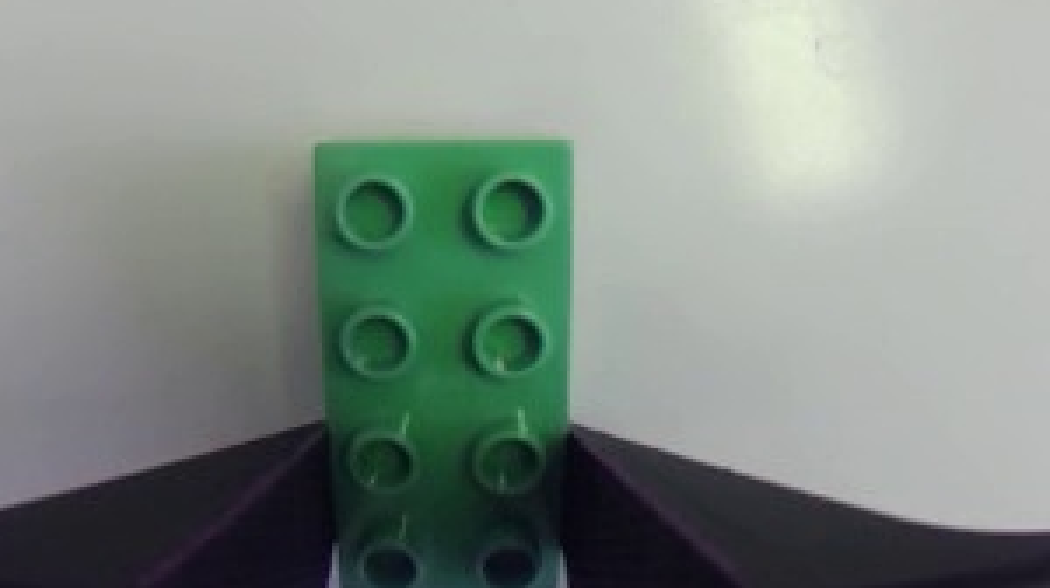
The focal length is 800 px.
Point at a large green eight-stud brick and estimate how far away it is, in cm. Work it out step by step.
Pixel: (446, 358)
Opposite edges: (323, 367), (568, 367)
Size in the image = 568 − 323 = 245 px
True size ≈ 3.3 cm
Distance from the camera = focal length × true size / size in the image = 800 × 3.3 / 245 = 10.8 cm
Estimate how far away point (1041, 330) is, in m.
0.116
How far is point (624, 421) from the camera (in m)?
0.122
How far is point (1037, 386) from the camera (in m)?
0.117
